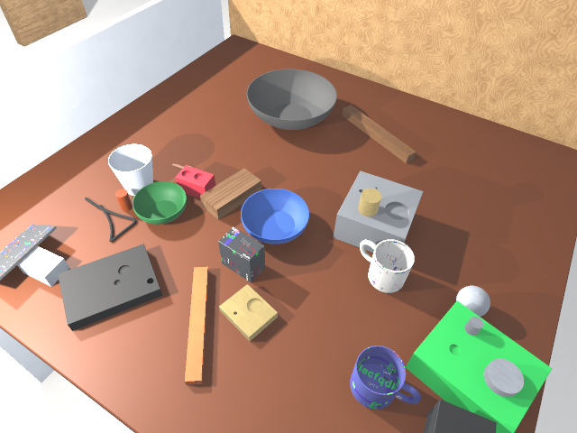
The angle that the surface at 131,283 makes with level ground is 0 deg.
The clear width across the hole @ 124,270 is 23 mm.
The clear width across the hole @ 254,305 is 29 mm.
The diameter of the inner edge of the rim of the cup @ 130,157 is 86 mm.
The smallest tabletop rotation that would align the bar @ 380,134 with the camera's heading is 38 deg.
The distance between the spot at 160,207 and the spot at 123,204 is 74 mm.
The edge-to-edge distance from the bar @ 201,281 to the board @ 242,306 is 24 mm.
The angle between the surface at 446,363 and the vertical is 90 deg.
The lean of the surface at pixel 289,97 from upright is 54 deg.
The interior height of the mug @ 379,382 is 66 mm.
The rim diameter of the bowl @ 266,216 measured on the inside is 137 mm.
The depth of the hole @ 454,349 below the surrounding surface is 4 mm.
